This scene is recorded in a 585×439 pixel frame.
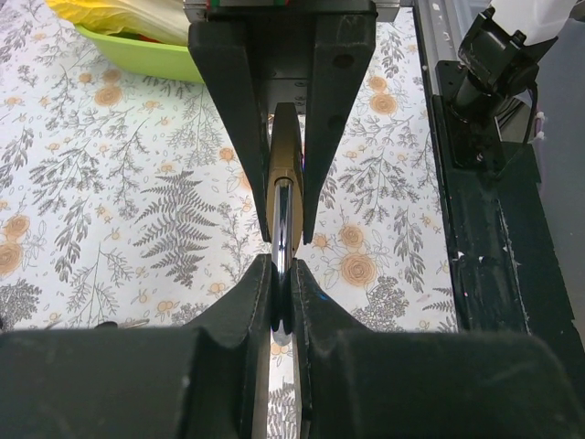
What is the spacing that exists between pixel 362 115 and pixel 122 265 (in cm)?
37.5

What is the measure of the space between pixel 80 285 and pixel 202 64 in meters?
0.358

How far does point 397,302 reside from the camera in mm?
399

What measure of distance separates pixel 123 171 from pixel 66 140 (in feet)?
0.336

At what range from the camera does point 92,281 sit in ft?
1.324

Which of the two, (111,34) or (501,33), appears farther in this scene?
(111,34)

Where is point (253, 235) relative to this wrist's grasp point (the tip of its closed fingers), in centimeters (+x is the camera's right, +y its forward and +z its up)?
(-3.7, 28.2, 0.3)

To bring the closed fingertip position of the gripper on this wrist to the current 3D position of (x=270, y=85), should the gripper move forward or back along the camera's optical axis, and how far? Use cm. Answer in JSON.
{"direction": "forward", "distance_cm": 2.6}

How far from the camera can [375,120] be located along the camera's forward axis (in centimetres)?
51.1

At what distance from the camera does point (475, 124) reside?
1.643ft

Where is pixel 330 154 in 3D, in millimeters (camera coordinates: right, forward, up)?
(22, 172, 33)

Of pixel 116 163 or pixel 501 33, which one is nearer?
pixel 501 33

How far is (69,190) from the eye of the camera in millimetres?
453

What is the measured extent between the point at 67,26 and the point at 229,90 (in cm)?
61.8

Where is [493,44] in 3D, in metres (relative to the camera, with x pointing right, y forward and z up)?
(0.234, 0.399, 0.201)

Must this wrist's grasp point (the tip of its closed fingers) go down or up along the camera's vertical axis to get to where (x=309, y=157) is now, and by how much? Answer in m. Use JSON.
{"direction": "up", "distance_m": 0.049}

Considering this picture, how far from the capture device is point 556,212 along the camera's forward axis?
17.78 inches

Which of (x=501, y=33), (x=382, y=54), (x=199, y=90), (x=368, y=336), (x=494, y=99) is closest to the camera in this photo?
(x=368, y=336)

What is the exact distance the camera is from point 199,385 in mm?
42

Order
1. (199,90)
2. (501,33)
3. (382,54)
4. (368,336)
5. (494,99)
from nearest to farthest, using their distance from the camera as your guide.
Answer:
(368,336) → (501,33) → (494,99) → (199,90) → (382,54)

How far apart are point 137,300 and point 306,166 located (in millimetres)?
302

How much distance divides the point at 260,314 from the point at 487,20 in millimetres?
457

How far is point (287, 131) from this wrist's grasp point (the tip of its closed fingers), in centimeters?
6.4

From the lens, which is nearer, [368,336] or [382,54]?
[368,336]

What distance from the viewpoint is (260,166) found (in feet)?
0.582

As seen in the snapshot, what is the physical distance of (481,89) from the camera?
45.6 centimetres

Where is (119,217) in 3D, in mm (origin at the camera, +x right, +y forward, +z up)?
(-204, 439, 7)
